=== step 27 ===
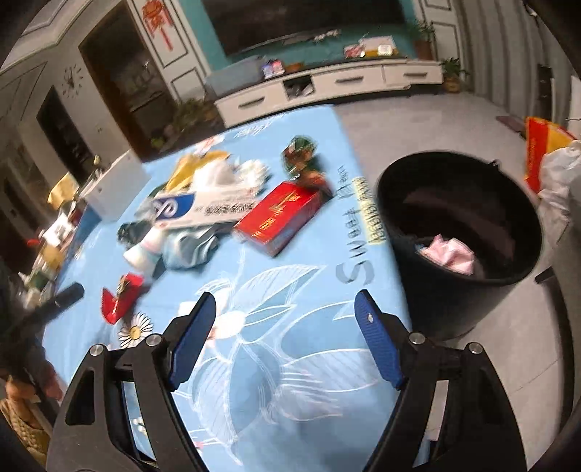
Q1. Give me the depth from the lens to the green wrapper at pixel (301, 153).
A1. approx. 10.6 in

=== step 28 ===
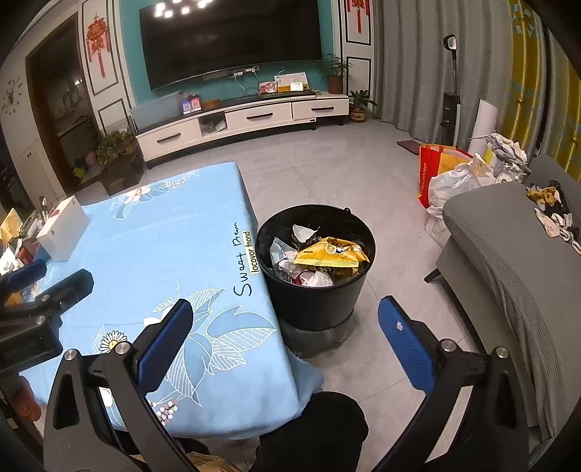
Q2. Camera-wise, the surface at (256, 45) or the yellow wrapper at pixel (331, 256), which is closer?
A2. the yellow wrapper at pixel (331, 256)

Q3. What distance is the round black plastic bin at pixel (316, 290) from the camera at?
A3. approx. 13.0 in

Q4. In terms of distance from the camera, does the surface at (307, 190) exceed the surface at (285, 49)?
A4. no

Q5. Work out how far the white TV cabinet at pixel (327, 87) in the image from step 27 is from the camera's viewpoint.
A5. approx. 58.9 in

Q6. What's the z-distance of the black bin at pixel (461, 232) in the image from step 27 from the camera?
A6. approx. 11.6 in

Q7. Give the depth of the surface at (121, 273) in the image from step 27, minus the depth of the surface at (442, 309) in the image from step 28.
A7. -14.5 in

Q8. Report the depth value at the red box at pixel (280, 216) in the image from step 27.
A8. approx. 9.3 in

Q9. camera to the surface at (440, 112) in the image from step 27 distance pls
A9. approx. 46.2 in

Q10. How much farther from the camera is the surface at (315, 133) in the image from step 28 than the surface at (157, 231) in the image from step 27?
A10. 65.8 in

